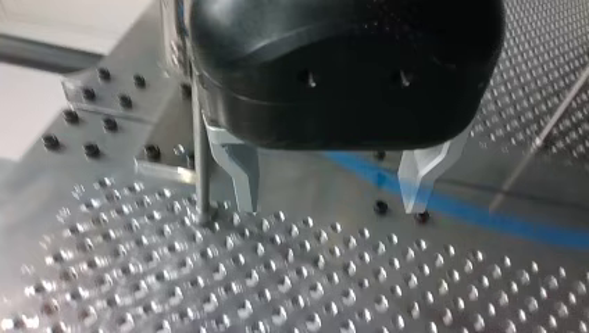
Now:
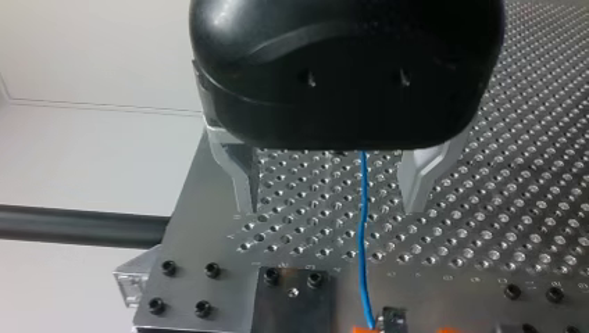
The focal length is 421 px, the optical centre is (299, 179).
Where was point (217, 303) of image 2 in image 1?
[136, 101]
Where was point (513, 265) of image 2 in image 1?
hidden
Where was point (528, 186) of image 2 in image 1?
hidden
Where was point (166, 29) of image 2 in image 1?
out of view
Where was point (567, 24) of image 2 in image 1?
out of view
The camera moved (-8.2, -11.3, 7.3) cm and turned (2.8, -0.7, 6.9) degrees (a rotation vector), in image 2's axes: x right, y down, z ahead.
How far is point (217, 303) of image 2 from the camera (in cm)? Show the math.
In image 1: (136, 101)
Lens distortion: small
Without the rotation = (136, 101) rotated by (-2.8, 0.7, -6.9) degrees = (136, 142)
Shift in y = 142 - 303 = -161 px
Pixels from centre = 142 - 179 = -37 px
Depth = (focal length * move down - pixels from centre * move ahead) / shift = (421 * (-11.3) - (-37) * 7.3) / (-161) = (-4757.3 - (-270.1)) / (-161) = -4487.2 / (-161) = 27.9 cm
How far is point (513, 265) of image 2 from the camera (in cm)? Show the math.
In image 1: hidden, so can't triangulate
Depth: about 32.0 cm
